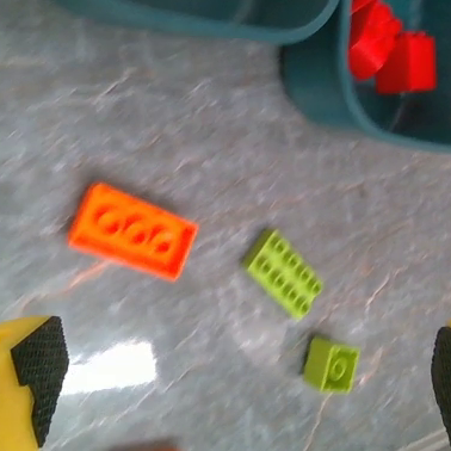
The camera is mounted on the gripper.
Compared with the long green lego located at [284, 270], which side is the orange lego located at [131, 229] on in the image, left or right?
left
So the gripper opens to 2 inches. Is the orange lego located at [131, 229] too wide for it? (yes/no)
no
